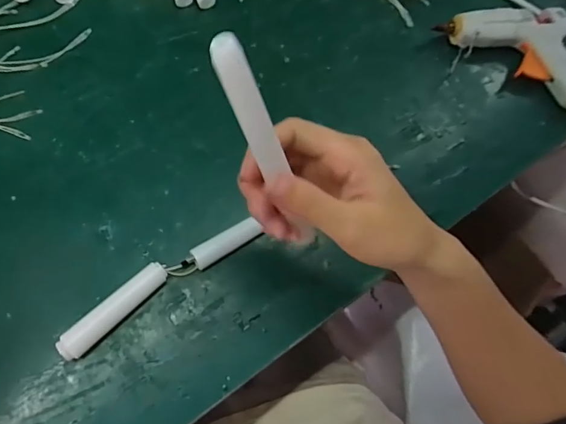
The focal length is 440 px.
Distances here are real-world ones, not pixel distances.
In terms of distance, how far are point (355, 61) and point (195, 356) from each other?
0.30 m

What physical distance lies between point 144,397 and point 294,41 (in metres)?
0.34

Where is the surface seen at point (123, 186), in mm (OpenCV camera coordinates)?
(-135, -21, 352)

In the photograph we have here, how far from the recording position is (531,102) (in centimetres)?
43.1

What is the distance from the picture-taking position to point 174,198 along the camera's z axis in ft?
1.17

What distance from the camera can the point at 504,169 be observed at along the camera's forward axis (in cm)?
40.4

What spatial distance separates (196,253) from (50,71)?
0.737ft

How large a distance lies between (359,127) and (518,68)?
0.16 meters

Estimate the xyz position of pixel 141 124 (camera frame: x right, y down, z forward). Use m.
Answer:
(-0.126, -0.078, 0.373)

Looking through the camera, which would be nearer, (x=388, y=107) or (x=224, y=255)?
(x=224, y=255)

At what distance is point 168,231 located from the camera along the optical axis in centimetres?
34.7

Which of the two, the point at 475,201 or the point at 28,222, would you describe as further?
the point at 475,201

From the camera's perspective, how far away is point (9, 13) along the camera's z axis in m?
0.38

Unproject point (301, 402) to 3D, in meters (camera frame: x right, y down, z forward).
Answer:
(0.017, 0.228, 0.558)

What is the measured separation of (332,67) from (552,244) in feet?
2.74

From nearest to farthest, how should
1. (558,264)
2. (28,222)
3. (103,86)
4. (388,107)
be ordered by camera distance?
(28,222)
(103,86)
(388,107)
(558,264)

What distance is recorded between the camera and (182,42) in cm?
40.7

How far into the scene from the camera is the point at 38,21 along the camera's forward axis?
1.276 ft

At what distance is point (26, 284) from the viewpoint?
316 millimetres

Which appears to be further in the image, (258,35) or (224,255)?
(258,35)

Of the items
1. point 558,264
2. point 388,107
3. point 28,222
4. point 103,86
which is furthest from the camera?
point 558,264

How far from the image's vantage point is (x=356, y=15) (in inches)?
17.56

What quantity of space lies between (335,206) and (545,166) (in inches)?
31.04
